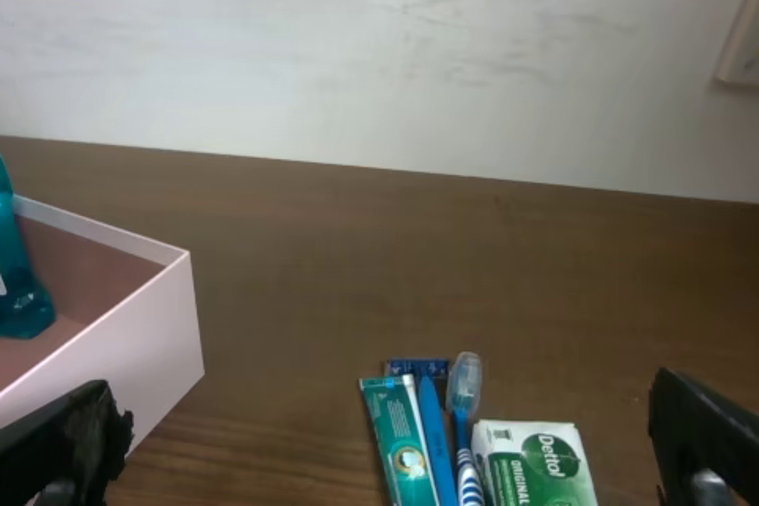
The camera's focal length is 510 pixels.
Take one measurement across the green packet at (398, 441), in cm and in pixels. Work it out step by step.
Actual size ≈ 2.4 cm
Edge pixels: (378, 446), (423, 437)
Apparent size = √((423 − 378)² + (446 − 437)²) = 46 px
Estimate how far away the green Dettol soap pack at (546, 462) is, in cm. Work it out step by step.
Actual size ≈ 5.2 cm
Edge pixels: (477, 462), (586, 462)
Apparent size = 586 − 477 = 109 px
Depth = focal length × actual size ÷ apparent size = 510 × 5.2 ÷ 109 = 24.3 cm
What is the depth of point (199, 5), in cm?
56.1
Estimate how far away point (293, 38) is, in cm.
57.1
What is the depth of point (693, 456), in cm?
8.0
